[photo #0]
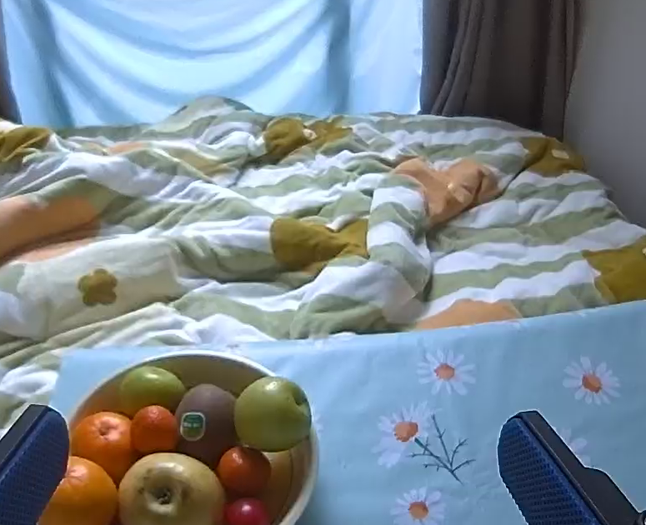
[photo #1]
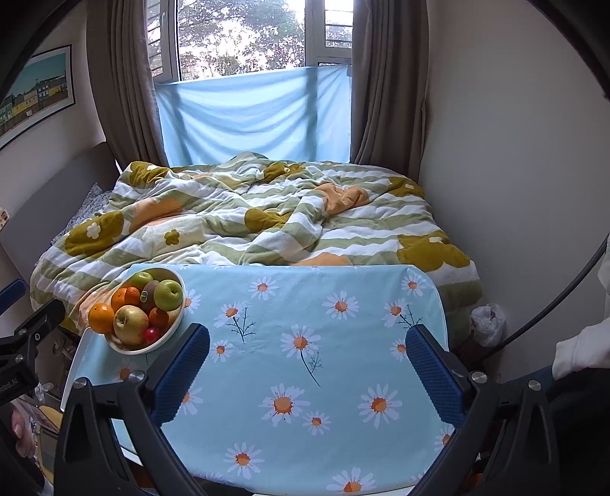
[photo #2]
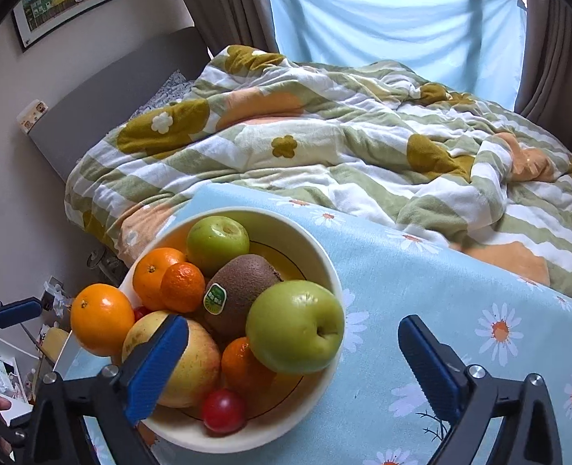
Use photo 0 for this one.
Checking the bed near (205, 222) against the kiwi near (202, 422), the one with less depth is the kiwi.
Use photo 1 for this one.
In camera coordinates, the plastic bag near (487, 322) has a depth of 0.615 m.
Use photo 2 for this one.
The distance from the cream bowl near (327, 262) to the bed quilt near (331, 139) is 0.469 m.
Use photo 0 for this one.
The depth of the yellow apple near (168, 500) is 0.284 m.
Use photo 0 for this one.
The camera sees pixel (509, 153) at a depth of 1.152 m.
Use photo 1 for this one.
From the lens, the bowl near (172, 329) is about 0.322 m away.
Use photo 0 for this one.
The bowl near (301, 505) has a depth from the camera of 0.310 m.
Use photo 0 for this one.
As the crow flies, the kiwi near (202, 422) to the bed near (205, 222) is 0.618 m.
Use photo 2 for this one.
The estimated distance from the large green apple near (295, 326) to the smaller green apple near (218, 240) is 0.095 m.
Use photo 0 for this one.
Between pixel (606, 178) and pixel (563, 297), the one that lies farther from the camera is pixel (606, 178).
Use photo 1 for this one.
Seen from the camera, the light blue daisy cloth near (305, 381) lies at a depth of 0.306 m.
